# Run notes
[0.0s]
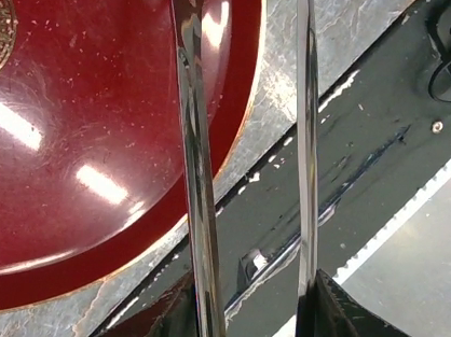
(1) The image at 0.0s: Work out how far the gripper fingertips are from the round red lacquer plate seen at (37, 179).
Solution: 15.0 centimetres
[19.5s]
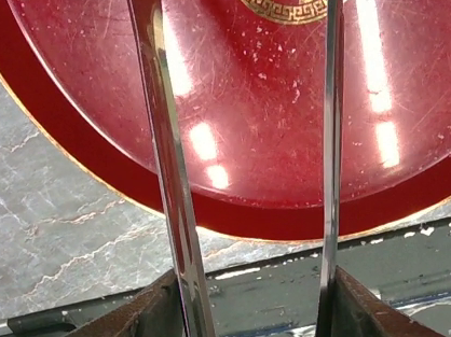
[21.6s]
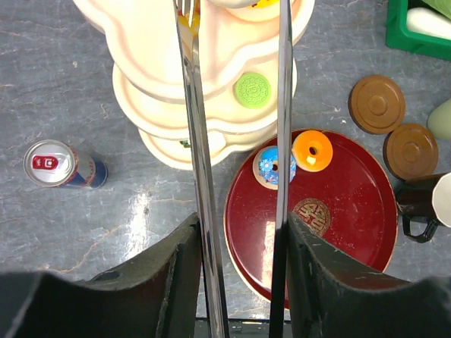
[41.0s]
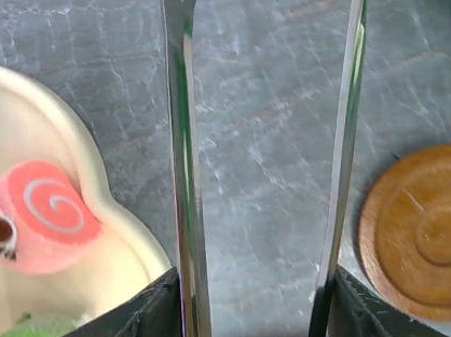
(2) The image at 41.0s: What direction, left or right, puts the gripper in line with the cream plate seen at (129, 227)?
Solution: left
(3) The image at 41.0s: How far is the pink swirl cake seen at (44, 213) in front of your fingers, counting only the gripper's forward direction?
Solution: 6.8 centimetres
